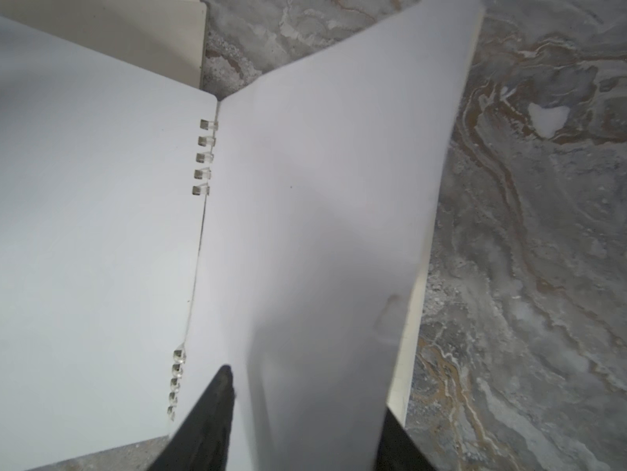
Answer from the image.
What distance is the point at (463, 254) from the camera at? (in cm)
17.1
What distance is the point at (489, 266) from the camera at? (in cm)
17.1
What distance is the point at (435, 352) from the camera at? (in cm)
17.5
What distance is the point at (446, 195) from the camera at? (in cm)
17.0
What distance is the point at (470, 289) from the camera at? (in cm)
17.2
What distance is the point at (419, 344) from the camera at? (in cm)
17.5
